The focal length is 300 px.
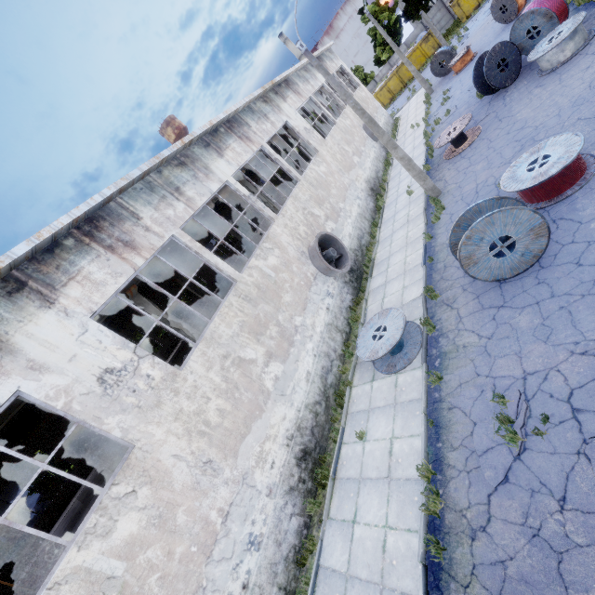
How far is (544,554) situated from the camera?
459 cm

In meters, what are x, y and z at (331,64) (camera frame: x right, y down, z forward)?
(3.16, -21.69, 27.70)

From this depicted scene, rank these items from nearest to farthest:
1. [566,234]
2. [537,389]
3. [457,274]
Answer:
[537,389], [566,234], [457,274]

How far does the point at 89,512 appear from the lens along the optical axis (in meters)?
6.09

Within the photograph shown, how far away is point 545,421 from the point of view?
5.55m

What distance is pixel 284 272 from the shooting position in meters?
12.2

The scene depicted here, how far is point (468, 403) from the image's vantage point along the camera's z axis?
6906mm

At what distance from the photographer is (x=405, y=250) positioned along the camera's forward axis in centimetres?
1370

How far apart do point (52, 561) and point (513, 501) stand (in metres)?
15.8

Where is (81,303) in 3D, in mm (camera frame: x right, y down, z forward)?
(-5407, 151, 7441)

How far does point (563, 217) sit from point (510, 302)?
9.33 feet

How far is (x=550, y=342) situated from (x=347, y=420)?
6.05 metres

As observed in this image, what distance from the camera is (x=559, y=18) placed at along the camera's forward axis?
13.6 metres

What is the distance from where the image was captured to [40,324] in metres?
6.78

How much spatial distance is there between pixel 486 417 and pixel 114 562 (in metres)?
8.18

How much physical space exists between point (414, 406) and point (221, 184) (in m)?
10.7

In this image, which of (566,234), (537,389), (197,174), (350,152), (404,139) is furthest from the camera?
(404,139)

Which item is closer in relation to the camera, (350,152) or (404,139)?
(350,152)

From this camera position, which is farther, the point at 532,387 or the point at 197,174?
the point at 197,174

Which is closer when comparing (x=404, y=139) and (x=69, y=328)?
(x=69, y=328)

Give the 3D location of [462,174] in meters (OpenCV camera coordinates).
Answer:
(7.67, -5.72, 13.82)

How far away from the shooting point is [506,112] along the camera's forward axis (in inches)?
556

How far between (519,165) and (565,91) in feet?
17.4
